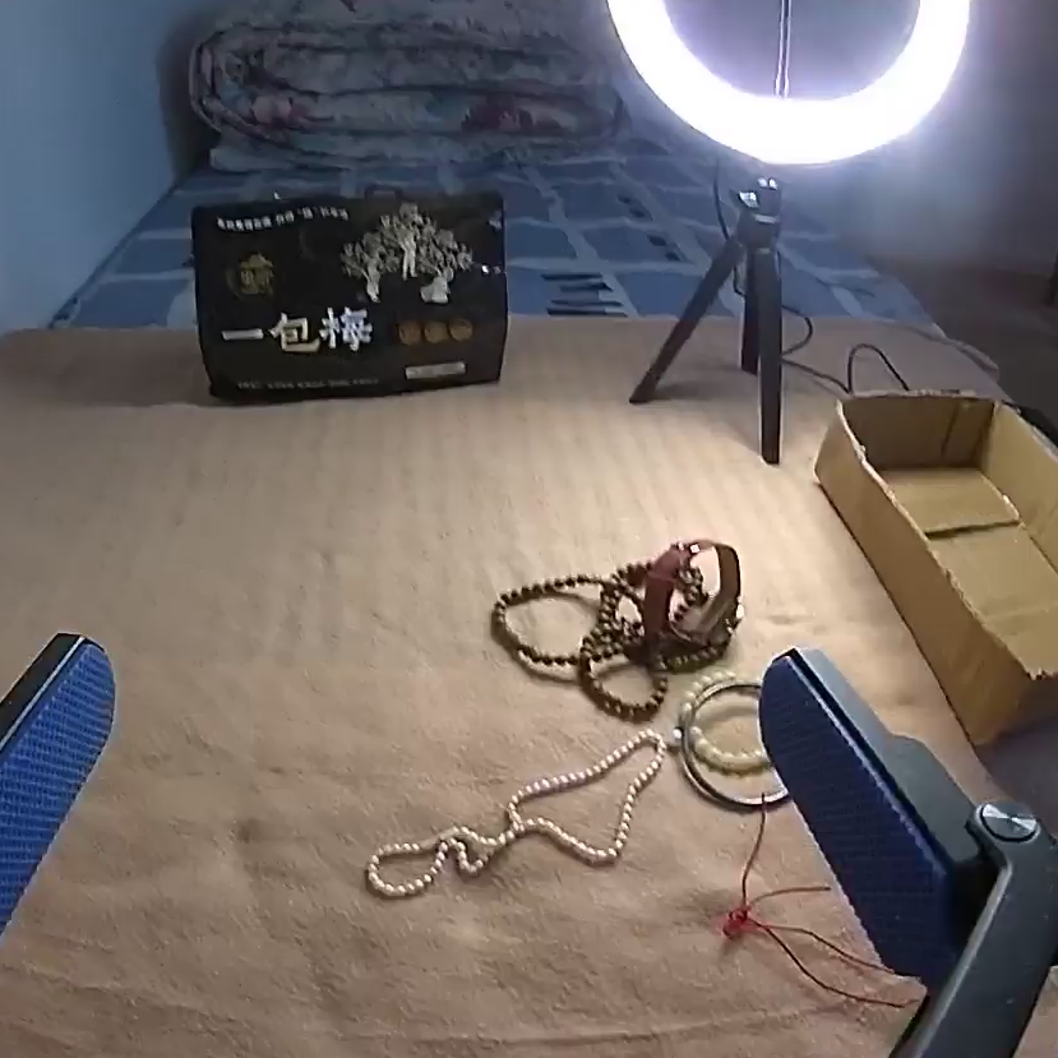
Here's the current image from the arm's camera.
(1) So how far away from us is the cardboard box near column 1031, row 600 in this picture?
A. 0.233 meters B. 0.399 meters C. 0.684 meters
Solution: B. 0.399 meters
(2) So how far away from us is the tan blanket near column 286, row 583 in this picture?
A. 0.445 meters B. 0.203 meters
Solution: A. 0.445 meters
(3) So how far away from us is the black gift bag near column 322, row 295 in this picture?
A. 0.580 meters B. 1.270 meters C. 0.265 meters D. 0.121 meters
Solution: A. 0.580 meters
